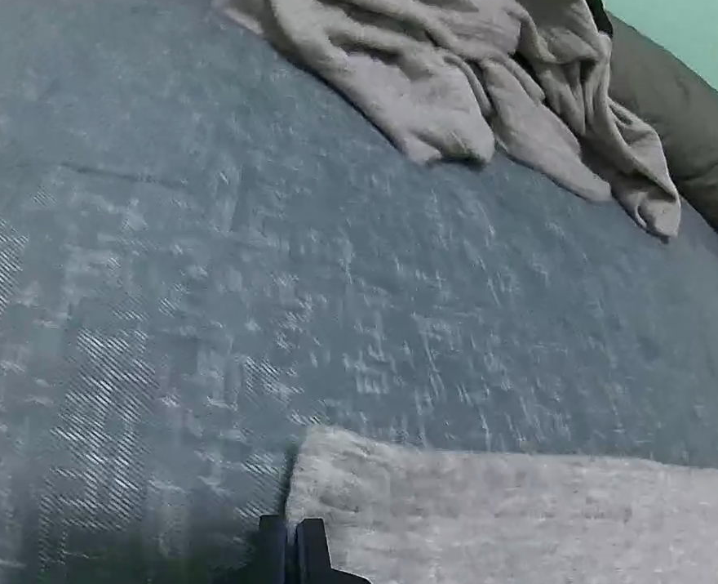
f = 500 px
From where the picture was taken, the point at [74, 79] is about 22.4 cm away.
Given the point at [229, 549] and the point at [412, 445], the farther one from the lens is the point at [412, 445].
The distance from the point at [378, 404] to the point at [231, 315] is 6.1 cm.
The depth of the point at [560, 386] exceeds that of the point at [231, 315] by 7.3 cm.
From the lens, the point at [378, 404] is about 17.6 cm away.
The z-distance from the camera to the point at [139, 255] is 16.9 cm.
